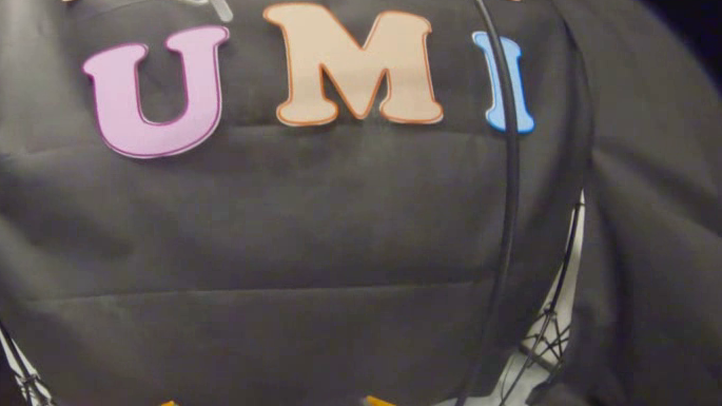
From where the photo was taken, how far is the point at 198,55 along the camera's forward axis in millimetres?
542

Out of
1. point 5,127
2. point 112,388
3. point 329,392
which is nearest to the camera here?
point 5,127

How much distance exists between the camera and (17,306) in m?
0.406

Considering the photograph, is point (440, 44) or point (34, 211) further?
point (440, 44)

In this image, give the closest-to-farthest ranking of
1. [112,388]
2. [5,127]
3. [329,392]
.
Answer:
[5,127] → [112,388] → [329,392]

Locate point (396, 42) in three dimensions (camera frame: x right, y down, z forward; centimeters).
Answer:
(10.2, -39.1, 65.4)

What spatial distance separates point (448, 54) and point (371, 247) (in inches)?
21.06

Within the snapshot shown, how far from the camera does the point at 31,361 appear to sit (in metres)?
0.417

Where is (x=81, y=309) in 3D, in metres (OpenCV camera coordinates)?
(-0.563, 0.226, 0.482)

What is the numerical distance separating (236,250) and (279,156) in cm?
21.8

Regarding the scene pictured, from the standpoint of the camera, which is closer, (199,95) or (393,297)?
(199,95)

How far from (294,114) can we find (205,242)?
1.057 ft

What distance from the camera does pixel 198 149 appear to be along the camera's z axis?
56.8 cm

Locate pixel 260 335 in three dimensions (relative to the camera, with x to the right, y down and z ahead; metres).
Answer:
(-0.202, 0.313, 0.631)

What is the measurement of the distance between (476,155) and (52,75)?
0.936 metres

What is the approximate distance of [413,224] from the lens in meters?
0.710

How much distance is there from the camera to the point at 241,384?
2.067 ft

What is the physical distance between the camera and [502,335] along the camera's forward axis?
37.95 inches

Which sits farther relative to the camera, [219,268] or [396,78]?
[396,78]

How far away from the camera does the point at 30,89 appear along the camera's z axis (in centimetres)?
41.6

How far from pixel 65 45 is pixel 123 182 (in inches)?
15.73

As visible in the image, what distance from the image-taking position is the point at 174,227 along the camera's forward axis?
562mm

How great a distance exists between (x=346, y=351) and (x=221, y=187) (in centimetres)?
49.4
